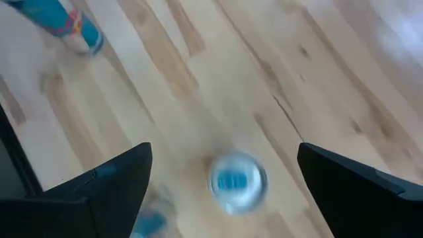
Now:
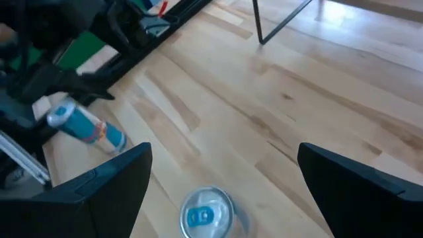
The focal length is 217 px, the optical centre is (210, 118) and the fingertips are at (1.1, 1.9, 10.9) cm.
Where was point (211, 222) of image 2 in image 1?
[244, 189]
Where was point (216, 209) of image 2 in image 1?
[250, 178]
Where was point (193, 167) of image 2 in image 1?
[188, 99]
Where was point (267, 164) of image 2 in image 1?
[266, 118]
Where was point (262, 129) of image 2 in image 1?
[269, 80]
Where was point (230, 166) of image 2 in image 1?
[229, 110]
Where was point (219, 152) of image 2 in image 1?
[219, 91]
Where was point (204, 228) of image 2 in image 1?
[236, 192]
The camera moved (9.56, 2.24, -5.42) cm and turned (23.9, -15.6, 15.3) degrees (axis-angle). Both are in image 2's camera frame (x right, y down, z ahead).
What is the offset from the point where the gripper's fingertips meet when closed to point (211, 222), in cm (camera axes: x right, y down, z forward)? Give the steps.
Match in image 1: (244, 189)
Lens distortion: small
Without the rotation = (244, 189) rotated by (-23.9, 15.6, -15.3) degrees = (371, 302)
Shift in x = 371 - 211 = 160 px
Pixels from centre = 371 - 210 = 161 px
Depth = (focal length · move right - pixels from centre · move ahead) / shift = (217 · 9.56 - 161 · (-5.42)) / 160 = (2074.52 - (-872.62)) / 160 = 2947.14 / 160 = 18.4 cm
Right of the camera = (x - centre x) · depth / focal length = (211 - 210) · 18.4 / 217 = 0.1 cm
Down from the camera = (y - centre y) · depth / focal length = (222 - 118) · 18.4 / 217 = 8.8 cm
From the fingertips = (right, down, depth) - fingertips = (0.1, 8.8, 18.4) - (1.1, 1.9, 10.9) = (-1.0, 6.9, 7.5) cm
Would closing now pinch that exact spot? no
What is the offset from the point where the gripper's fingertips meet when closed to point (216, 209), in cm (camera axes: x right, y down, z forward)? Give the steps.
Match in image 1: (250, 178)
Lens distortion: small
Without the rotation = (250, 178) rotated by (-23.9, 15.6, -15.3) degrees = (372, 282)
Shift in x = 372 - 216 = 156 px
Pixels from centre = 372 - 210 = 162 px
Depth = (focal length · move right - pixels from centre · move ahead) / shift = (217 · 9.56 - 162 · (-5.42)) / 156 = (2074.52 - (-878.04)) / 156 = 2952.56 / 156 = 18.9 cm
Right of the camera = (x - centre x) · depth / focal length = (216 - 210) · 18.9 / 217 = 0.5 cm
Down from the camera = (y - centre y) · depth / focal length = (209 - 118) · 18.9 / 217 = 7.9 cm
From the fingertips = (right, down, depth) - fingertips = (0.5, 7.9, 18.9) - (1.1, 1.9, 10.9) = (-0.6, 6.0, 8.0) cm
Would closing now pinch that exact spot? no
